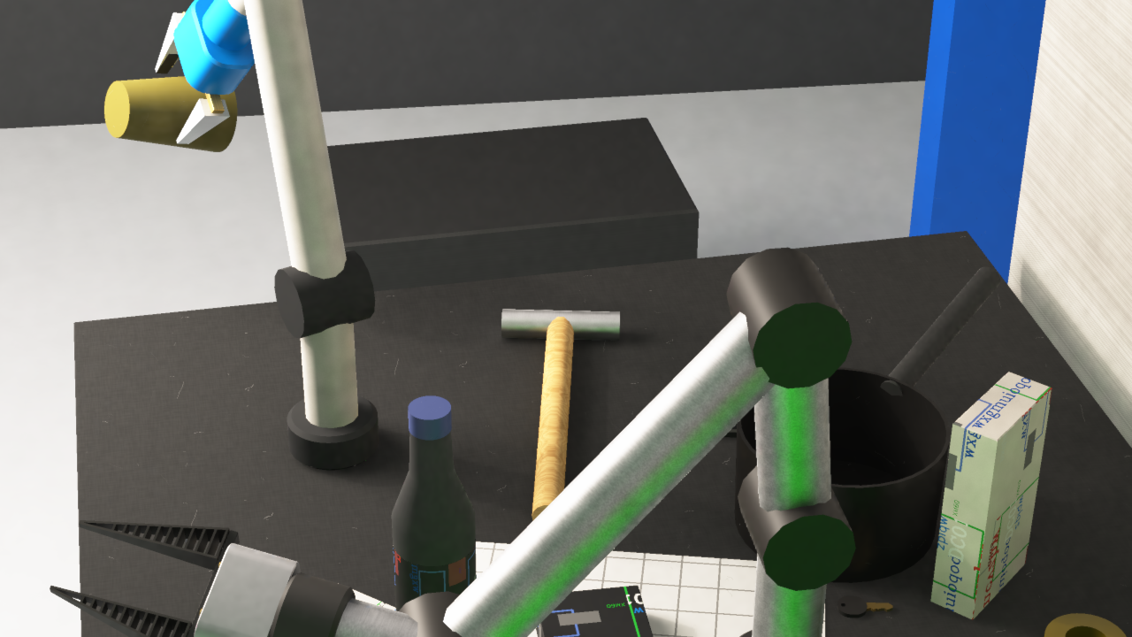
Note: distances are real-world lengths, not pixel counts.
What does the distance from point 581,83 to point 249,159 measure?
657mm

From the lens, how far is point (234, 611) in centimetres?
134.2

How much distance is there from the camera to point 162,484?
5.824 feet

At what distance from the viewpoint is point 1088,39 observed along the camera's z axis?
6.443ft

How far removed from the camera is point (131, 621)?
134.9 cm

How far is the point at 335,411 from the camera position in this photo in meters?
1.78

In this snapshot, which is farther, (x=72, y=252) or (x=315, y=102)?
(x=72, y=252)

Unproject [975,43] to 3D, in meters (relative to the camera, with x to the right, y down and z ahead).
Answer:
(0.572, -0.384, 2.942)

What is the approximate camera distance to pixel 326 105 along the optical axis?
156.54 inches

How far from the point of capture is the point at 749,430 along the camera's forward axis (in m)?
1.74

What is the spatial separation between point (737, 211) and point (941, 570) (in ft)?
6.79

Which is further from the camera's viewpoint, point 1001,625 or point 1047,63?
point 1047,63

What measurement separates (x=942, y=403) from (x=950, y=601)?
11.43 inches

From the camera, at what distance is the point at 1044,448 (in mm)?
1826

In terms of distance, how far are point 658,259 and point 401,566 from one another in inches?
56.35

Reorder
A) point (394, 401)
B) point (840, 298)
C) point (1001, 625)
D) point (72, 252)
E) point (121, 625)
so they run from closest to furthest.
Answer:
point (121, 625) < point (1001, 625) < point (394, 401) < point (840, 298) < point (72, 252)

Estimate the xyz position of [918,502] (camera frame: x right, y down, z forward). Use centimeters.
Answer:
(27.6, 14.4, 164.8)
